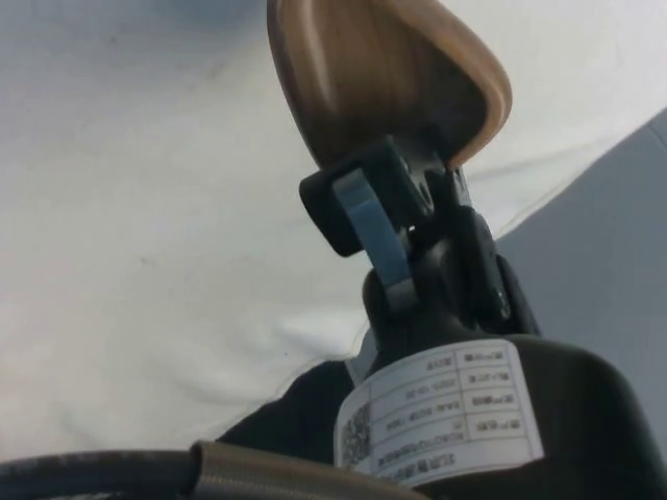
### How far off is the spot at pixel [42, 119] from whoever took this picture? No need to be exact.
About 28 cm from the camera.

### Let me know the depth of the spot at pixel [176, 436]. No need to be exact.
It's roughly 79 cm from the lens.

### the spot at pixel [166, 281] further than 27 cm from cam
Yes

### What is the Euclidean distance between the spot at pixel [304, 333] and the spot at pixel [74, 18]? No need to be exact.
Just about 45 cm.

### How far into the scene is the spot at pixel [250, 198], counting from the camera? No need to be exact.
40 cm from the camera.

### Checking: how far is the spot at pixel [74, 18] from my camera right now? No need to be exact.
The depth is 24 cm.

